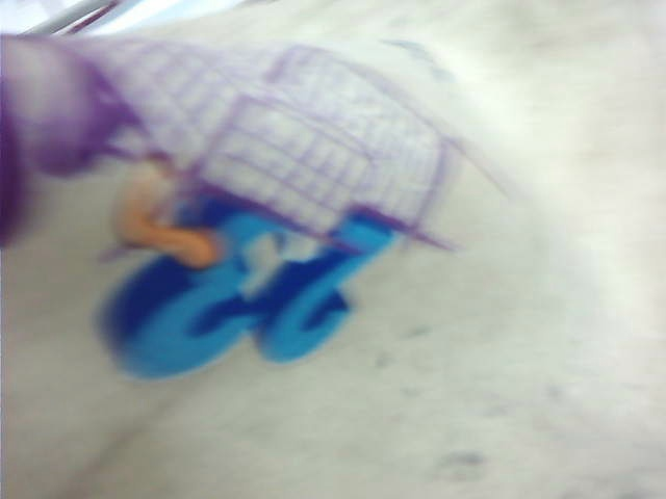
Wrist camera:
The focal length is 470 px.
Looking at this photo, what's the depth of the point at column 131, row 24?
27 centimeters
